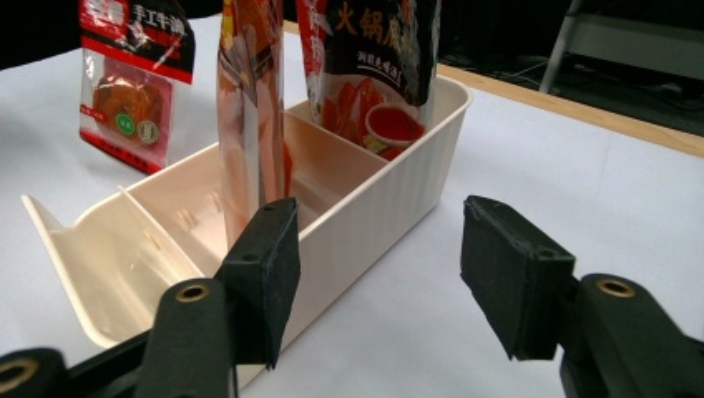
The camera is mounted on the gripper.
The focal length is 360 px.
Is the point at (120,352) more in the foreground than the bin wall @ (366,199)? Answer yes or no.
Yes
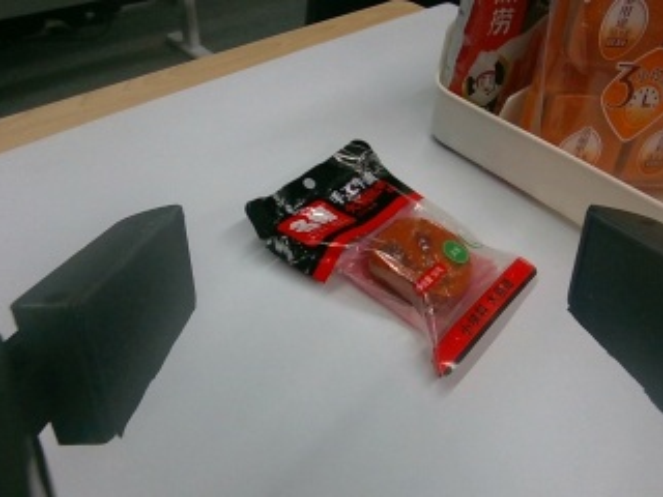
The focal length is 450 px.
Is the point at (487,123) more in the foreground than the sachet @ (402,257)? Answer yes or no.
No
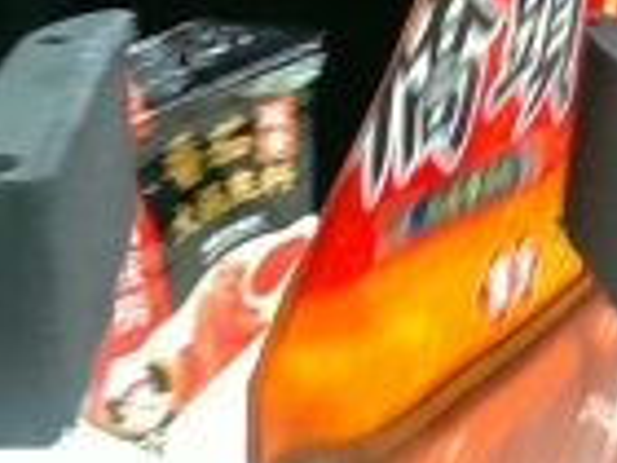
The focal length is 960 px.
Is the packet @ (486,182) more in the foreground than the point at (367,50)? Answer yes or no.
Yes
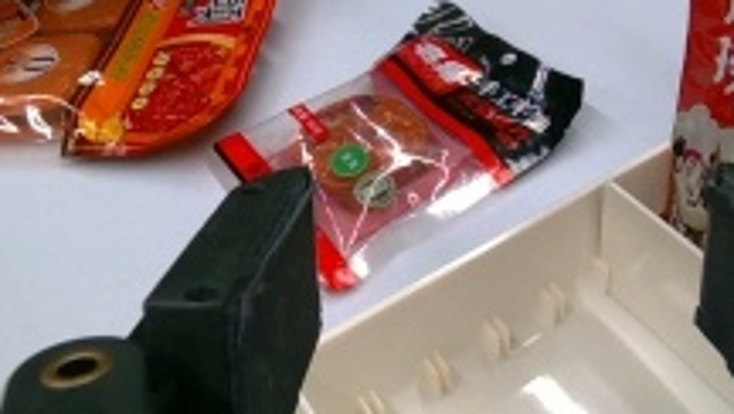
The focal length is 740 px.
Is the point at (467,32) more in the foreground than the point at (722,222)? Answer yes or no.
No
